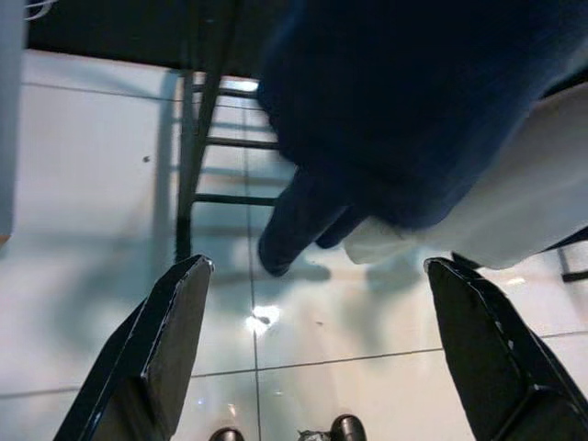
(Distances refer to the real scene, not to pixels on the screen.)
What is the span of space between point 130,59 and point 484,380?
918 millimetres

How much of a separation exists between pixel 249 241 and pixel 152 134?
11.58 inches

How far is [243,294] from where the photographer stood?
703 mm

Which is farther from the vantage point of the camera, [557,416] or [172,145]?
[172,145]

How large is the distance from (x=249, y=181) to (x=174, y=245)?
0.742 ft

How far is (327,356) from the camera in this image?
715 mm

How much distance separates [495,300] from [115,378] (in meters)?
0.078

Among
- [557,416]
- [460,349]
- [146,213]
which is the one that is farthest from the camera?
[146,213]

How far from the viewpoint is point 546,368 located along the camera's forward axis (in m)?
0.067

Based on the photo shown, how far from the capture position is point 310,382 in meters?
0.687

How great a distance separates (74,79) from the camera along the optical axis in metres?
0.753

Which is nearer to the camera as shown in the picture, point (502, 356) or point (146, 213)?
point (502, 356)

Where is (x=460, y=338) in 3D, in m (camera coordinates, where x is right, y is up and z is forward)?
(0.039, -0.029, 0.089)

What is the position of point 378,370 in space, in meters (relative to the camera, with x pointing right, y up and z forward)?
(0.160, -0.299, 0.739)

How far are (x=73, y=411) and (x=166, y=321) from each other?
21 mm

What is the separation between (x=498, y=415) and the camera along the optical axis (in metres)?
0.073

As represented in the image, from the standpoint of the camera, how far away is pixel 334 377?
0.706m

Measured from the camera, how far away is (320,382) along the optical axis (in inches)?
27.29

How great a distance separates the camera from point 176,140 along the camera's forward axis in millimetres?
790

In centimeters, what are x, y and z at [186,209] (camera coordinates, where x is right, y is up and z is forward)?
(-20.6, 2.0, 70.0)

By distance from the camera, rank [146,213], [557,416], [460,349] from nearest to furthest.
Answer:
1. [557,416]
2. [460,349]
3. [146,213]

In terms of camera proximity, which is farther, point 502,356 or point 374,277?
point 374,277
